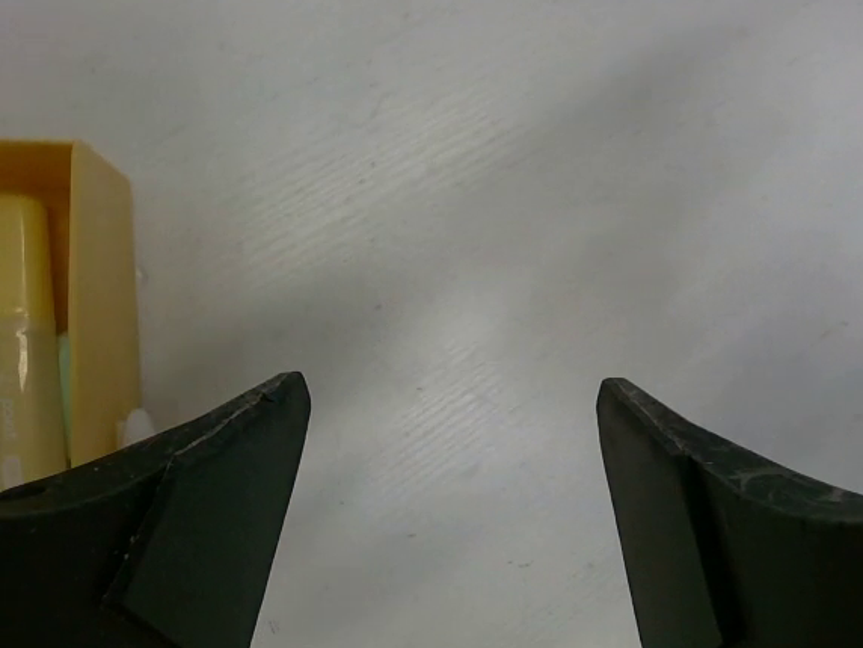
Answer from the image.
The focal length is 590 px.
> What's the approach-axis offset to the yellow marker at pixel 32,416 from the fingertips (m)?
The yellow marker at pixel 32,416 is 0.014 m ahead.
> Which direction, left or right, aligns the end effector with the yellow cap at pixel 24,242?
I'd say left.
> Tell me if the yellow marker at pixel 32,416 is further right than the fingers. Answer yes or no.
No.
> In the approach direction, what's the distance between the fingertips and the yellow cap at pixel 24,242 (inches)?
The yellow cap at pixel 24,242 is 2.3 in ahead.
